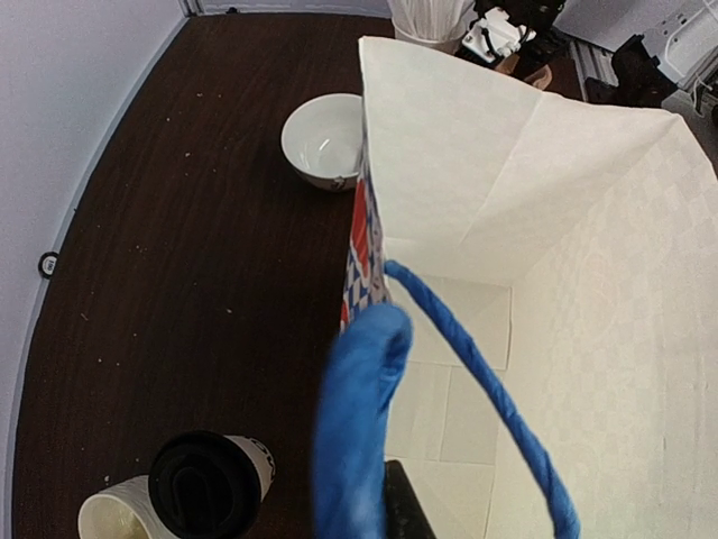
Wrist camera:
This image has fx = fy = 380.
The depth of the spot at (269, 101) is 18 inches.
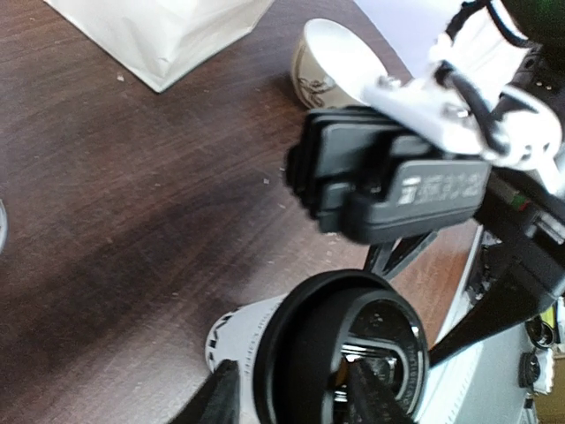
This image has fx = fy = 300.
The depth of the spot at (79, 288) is 6 inches.
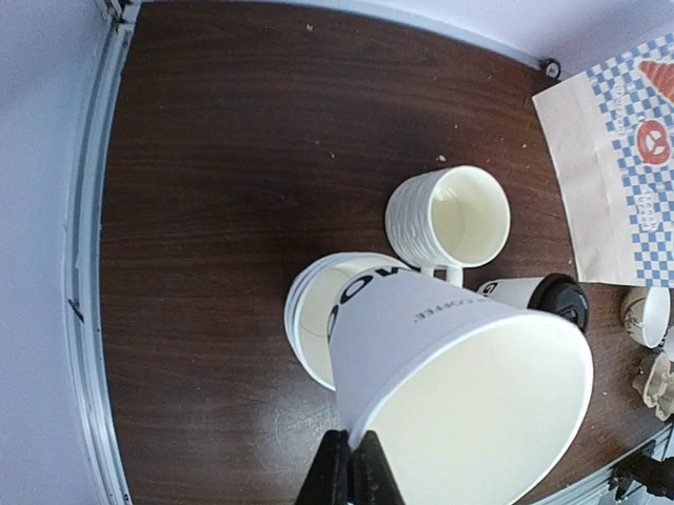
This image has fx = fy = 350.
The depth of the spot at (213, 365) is 13 inches.
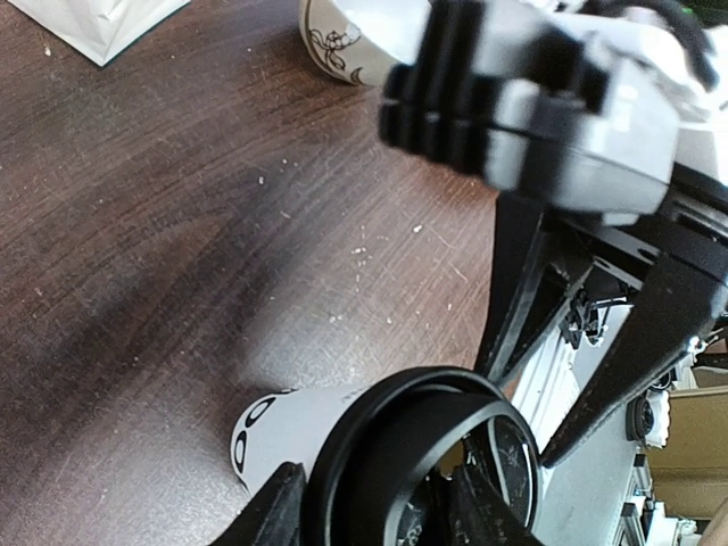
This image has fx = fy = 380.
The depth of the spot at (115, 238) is 6 inches.
